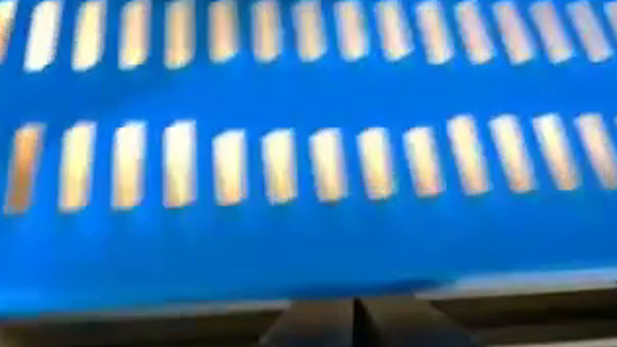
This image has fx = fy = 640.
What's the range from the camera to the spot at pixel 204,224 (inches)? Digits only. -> 3.4
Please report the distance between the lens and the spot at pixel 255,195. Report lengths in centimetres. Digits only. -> 9.1
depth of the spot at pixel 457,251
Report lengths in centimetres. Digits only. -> 9.0
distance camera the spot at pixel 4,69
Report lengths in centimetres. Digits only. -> 10.0
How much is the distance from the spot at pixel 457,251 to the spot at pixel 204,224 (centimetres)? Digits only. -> 3.6
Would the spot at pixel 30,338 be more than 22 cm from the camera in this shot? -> No
